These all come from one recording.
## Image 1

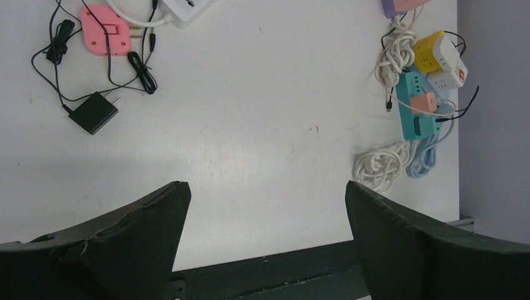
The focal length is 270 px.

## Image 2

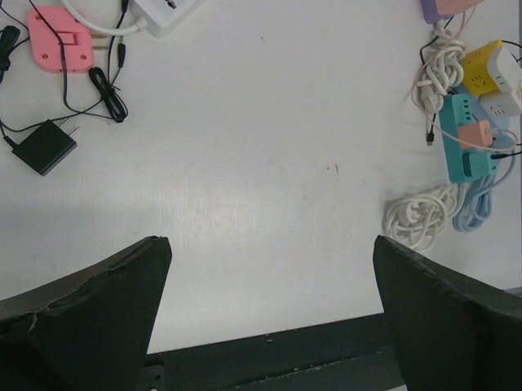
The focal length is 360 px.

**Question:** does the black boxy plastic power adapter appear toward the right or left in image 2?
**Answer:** Left.

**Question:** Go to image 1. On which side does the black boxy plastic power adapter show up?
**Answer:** Left.

